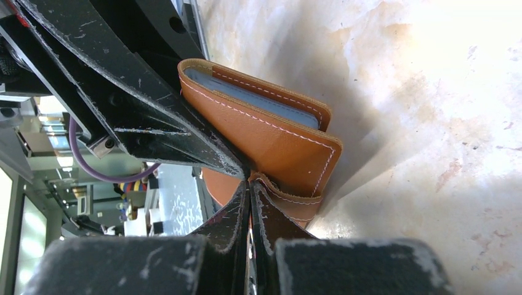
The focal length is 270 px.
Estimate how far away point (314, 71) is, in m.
0.138
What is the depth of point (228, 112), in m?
0.111
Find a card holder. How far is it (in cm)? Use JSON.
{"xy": [273, 121], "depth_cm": 10.3}
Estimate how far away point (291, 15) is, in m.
0.151
